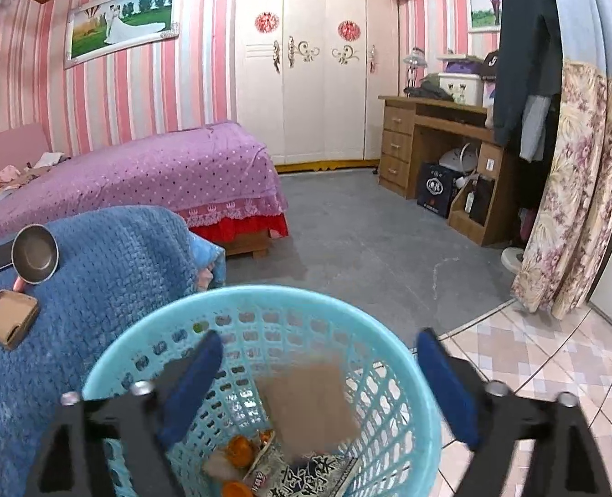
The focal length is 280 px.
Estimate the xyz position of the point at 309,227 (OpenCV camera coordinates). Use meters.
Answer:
(0.020, -0.117, 1.535)

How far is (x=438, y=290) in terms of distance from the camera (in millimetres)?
1023

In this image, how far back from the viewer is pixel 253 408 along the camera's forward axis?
1.015 ft

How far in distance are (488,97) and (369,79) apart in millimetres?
1276

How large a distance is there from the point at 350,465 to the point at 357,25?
9.597 feet

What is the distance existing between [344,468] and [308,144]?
2487 millimetres

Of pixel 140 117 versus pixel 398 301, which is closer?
pixel 398 301

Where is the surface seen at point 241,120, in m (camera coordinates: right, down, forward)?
(-0.543, -1.067, 2.132)

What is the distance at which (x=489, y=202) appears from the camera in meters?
1.23

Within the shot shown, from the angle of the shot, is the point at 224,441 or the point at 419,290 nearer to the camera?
the point at 224,441

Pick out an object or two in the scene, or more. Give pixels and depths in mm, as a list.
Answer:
- blue basket (144,346): 204 mm

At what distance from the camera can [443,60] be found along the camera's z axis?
1.53 m

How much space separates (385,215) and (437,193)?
1.285 feet

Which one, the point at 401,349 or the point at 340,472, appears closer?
the point at 401,349

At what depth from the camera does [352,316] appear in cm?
22.3

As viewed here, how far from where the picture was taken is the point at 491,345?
29.57 inches

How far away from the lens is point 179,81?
226.5 cm

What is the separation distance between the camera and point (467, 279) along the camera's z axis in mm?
1074
